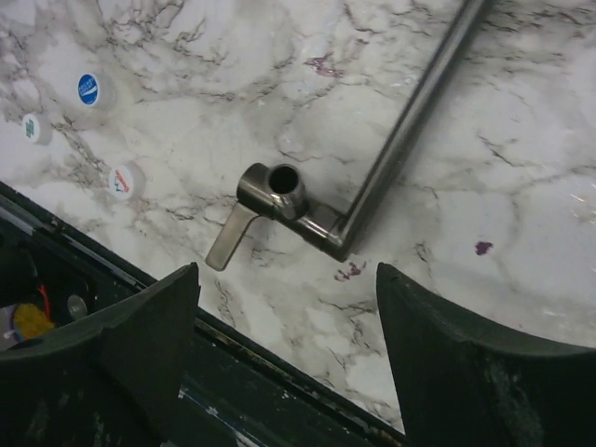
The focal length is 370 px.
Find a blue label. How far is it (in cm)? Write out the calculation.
Position in the image: (88, 83)
Endpoints: (88, 74), (88, 104)
Apparent size = 104 - 74 = 30 px
True size: about 2.4 cm
Distance = focal length * true size / apparent size = 370 * 2.4 / 30 = 29.6 cm
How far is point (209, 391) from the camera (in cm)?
31.9
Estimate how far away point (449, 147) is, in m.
0.21
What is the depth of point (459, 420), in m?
0.07
